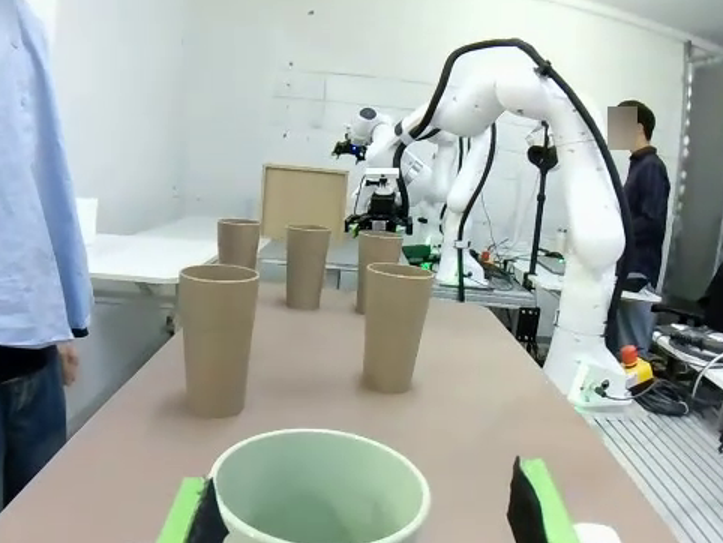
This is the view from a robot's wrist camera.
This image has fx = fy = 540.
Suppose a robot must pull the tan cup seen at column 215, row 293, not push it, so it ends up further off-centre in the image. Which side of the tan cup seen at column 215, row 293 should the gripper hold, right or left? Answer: left
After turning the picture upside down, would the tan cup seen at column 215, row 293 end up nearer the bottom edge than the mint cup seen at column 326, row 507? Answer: yes
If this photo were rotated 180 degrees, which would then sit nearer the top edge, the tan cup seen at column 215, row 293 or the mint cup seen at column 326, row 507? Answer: the mint cup
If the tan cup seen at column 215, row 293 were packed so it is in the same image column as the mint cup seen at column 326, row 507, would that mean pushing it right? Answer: yes
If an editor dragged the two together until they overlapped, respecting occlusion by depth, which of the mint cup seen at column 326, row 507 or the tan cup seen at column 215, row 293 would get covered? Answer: the tan cup
